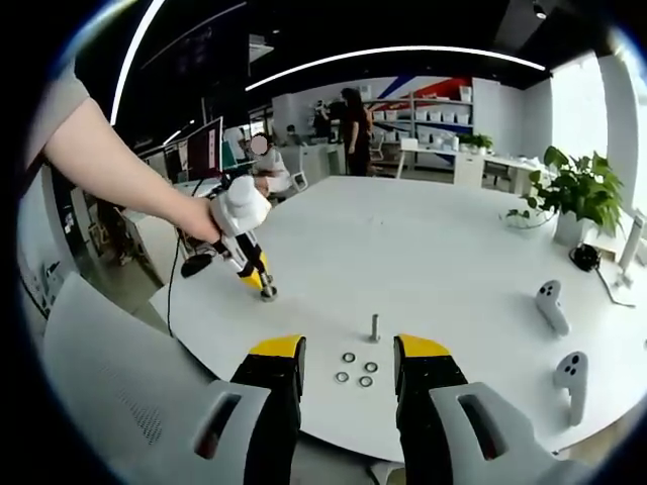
**Question:** How far from the camera would you say the upright threaded stud at column 374, row 326 is?
**Answer:** 0.290 metres

**Question:** Checking: how far is the white desk at column 456, row 253 from my camera right now?
**Answer:** 0.485 metres

**Question:** What depth would a depth sensor at the camera report for the point at column 498, row 129?
**Answer:** 3.577 metres

**Question:** Between the point at column 478, row 151 and the point at column 358, row 229, which is nearer the lens?
**Answer:** the point at column 358, row 229

**Question:** How far does the point at column 351, row 213 lie from the point of view of this shot?
**Answer:** 0.755 metres

**Question:** Compute the depth of the point at column 368, row 415 in camera coordinates.
**Answer:** 0.202 metres

**Question:** Judging from the image, how far is the upright threaded stud at column 374, row 326 from the white desk at column 456, row 253?
**Answer:** 0.328 metres

